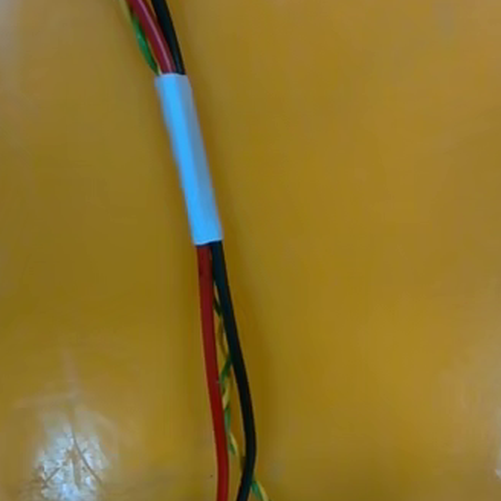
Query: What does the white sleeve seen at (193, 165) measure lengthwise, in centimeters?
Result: Physically, the white sleeve seen at (193, 165) is about 2.5 centimetres in length.
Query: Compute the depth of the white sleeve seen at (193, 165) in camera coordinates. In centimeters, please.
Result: Judging by eye, the white sleeve seen at (193, 165) is 8.7 centimetres from the camera.
